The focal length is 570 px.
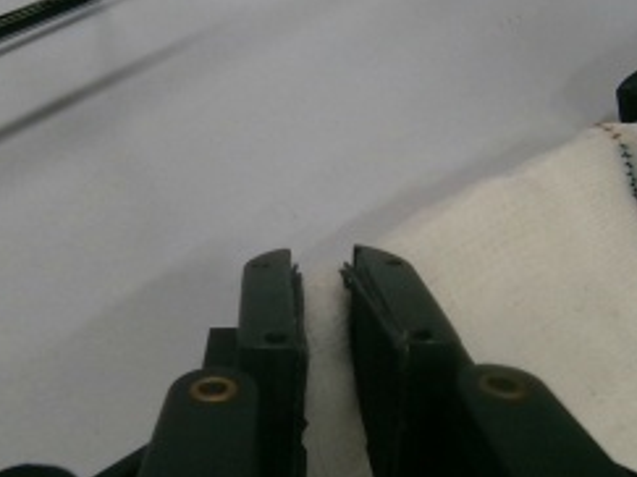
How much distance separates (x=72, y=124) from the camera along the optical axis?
0.415ft

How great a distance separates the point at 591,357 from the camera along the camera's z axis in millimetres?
99

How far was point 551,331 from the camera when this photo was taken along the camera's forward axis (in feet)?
0.324

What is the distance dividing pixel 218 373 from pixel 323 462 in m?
0.029

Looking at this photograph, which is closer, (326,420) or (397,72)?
(326,420)

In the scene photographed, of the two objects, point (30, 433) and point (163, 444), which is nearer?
point (163, 444)

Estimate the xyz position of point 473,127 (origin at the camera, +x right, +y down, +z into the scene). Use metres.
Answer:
(0.041, -0.030, 0.160)

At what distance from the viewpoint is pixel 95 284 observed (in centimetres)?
10.9

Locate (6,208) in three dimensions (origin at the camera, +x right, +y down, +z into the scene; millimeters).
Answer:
(-64, -6, 112)

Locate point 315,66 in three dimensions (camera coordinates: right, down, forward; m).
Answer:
(-0.001, -0.046, 0.156)

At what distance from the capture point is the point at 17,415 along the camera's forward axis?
93mm

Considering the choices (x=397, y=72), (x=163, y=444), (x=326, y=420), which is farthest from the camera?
(x=397, y=72)

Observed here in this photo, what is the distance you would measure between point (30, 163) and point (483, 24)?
0.140 m

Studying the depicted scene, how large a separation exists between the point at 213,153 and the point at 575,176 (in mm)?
77

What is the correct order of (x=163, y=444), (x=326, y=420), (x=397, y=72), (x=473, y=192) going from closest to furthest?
(x=163, y=444) → (x=326, y=420) → (x=473, y=192) → (x=397, y=72)

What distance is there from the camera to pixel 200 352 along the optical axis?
0.108 meters

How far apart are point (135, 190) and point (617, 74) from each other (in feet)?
0.503

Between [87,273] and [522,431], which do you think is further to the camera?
[87,273]

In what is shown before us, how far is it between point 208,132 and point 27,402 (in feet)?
0.237

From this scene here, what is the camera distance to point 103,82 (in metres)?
0.135

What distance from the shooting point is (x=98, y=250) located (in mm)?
113

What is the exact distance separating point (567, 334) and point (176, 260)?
0.243ft

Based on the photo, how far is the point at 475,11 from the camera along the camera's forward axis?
0.614ft
